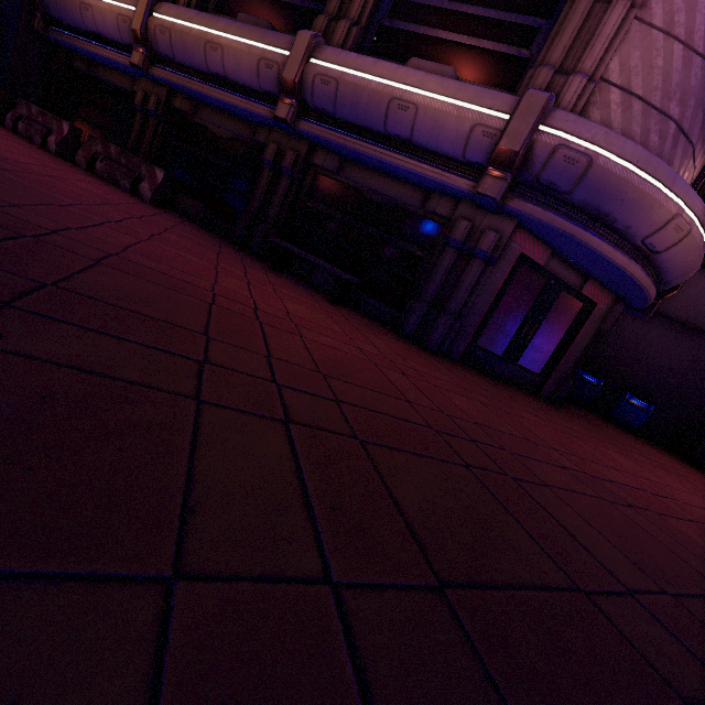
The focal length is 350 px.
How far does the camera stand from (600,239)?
6.23m

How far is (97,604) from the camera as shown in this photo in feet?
2.42

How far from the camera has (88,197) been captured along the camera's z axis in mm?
5391

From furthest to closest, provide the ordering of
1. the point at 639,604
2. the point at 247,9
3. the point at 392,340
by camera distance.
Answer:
the point at 247,9 > the point at 392,340 > the point at 639,604

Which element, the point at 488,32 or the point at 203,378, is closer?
the point at 203,378

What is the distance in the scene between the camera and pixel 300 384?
2.36 meters

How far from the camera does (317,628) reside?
0.90 m

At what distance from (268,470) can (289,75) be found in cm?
864

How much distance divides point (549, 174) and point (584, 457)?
4.56m

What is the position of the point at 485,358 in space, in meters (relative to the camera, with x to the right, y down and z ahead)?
(3.01, 0.14, 7.98)

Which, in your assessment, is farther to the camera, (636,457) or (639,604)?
(636,457)

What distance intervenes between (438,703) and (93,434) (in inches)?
49.3

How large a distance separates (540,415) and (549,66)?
6231 mm

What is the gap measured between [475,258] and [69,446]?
711 centimetres

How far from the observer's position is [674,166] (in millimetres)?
6742

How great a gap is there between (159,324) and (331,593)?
188 cm

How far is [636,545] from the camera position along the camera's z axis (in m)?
2.47

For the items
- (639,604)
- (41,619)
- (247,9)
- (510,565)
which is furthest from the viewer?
(247,9)

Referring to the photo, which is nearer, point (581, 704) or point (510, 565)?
point (581, 704)

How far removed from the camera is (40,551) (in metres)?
0.78

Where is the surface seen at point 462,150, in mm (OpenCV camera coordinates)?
(1990, -3669, 6398)

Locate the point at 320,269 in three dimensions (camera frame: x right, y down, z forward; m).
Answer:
(-0.77, -1.97, 8.34)

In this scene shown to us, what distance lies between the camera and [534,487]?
2.62 metres
